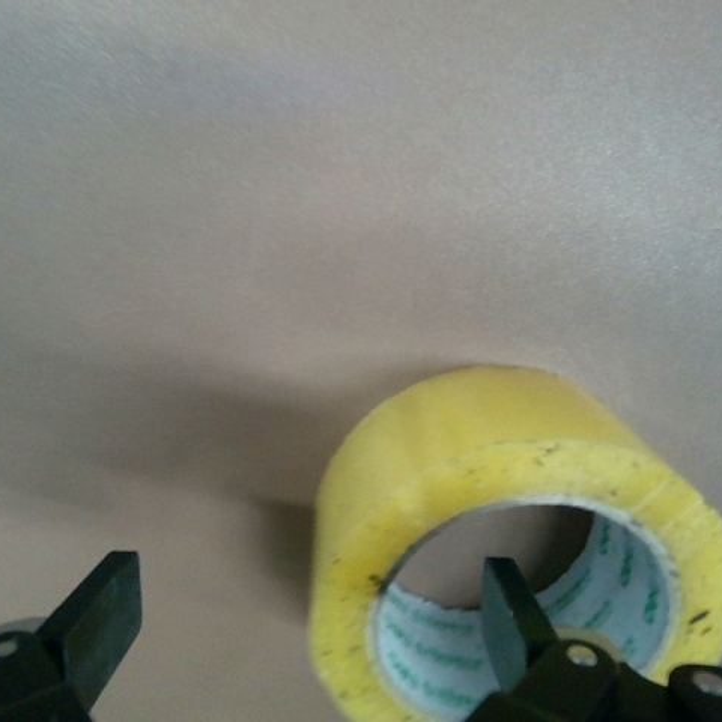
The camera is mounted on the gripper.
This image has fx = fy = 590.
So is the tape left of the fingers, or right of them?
right

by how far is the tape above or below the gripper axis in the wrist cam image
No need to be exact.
up by 48 mm

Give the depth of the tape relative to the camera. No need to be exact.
135 mm

